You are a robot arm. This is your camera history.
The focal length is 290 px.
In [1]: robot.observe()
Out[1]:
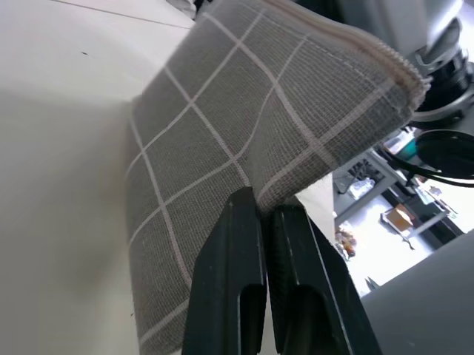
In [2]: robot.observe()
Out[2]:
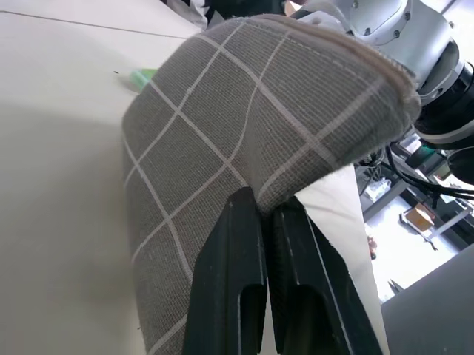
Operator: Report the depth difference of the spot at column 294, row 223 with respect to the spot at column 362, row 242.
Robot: -24.5 cm
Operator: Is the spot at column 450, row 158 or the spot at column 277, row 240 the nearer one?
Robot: the spot at column 277, row 240
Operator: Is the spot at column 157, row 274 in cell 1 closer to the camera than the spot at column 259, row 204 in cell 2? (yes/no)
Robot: no
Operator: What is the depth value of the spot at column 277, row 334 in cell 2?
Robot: 6.9 cm
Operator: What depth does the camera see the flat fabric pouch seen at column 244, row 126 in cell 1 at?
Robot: 11.8 cm
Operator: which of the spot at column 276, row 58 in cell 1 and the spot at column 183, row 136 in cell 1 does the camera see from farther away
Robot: the spot at column 183, row 136 in cell 1
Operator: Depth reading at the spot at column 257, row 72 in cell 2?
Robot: 10.6 cm
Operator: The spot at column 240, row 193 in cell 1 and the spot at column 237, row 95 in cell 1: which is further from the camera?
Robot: the spot at column 237, row 95 in cell 1
